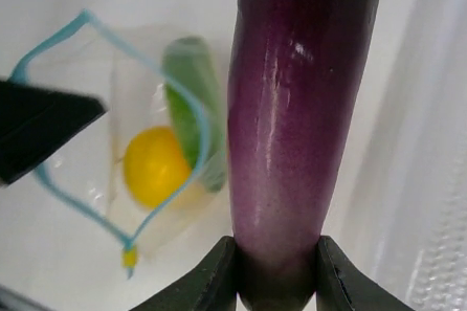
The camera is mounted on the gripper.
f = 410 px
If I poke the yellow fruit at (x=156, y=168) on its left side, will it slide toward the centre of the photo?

Yes

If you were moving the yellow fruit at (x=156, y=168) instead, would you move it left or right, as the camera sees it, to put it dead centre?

Right

